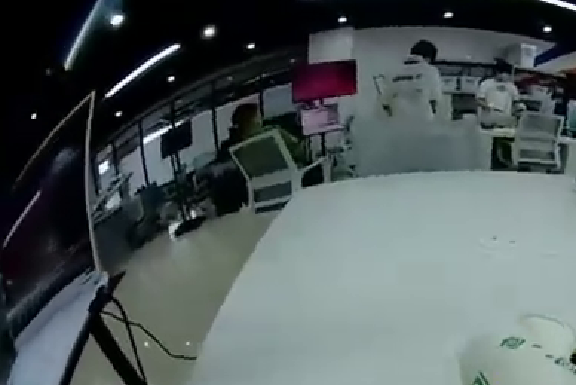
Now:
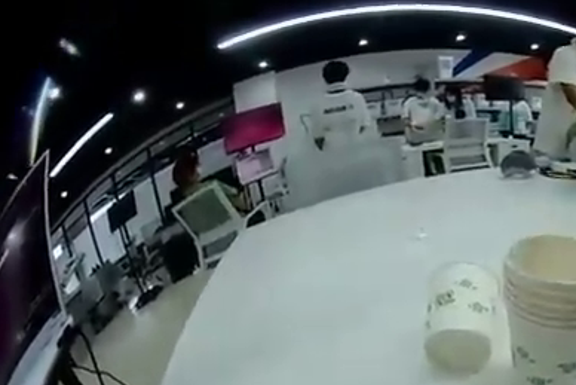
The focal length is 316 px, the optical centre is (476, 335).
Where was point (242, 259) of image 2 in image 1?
[296, 225]
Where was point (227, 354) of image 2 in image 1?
[272, 340]
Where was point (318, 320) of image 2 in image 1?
[376, 326]
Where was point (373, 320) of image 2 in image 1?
[436, 342]
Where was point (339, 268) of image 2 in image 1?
[401, 265]
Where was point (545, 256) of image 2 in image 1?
out of view
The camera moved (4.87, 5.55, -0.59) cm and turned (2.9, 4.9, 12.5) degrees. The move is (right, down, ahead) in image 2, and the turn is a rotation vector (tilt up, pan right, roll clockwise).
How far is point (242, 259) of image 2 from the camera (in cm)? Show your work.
In image 1: (296, 225)
Lens distortion: too large to triangulate
Depth by eye ≈ 58.9 cm
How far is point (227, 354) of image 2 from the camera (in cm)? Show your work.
In image 1: (272, 340)
Lens distortion: too large to triangulate
Depth by eye ≈ 31.2 cm
